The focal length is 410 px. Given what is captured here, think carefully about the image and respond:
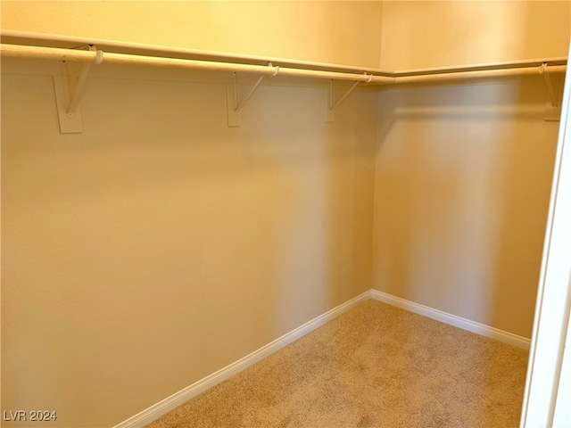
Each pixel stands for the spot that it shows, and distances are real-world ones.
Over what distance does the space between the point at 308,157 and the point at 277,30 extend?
0.69 m

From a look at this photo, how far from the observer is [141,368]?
180 cm

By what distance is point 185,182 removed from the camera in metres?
1.80

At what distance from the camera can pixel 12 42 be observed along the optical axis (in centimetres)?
118

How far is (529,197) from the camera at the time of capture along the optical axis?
87.6 inches

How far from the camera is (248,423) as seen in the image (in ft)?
6.04

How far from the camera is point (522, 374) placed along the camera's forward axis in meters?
2.16

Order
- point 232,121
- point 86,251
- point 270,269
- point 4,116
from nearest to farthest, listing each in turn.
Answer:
1. point 4,116
2. point 86,251
3. point 232,121
4. point 270,269

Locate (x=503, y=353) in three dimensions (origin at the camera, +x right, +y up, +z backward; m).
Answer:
(1.26, -0.81, -2.35)

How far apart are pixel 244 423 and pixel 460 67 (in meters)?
2.01

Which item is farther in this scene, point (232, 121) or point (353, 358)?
point (353, 358)

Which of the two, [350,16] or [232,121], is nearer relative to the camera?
[232,121]

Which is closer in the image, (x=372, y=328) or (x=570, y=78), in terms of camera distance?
(x=570, y=78)

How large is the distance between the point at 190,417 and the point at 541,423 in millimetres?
1590

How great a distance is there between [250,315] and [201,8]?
4.97 feet

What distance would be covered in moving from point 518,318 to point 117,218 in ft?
7.45

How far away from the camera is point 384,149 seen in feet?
9.13

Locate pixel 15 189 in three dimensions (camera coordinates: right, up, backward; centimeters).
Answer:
(-90, 8, -136)

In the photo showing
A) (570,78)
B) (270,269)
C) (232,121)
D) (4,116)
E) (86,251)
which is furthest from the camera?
(270,269)

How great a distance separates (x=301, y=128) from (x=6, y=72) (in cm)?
137

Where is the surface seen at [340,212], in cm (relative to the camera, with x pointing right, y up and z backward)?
(36, 1, -263)

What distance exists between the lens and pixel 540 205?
2.20 meters

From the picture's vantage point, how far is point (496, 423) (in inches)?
71.7
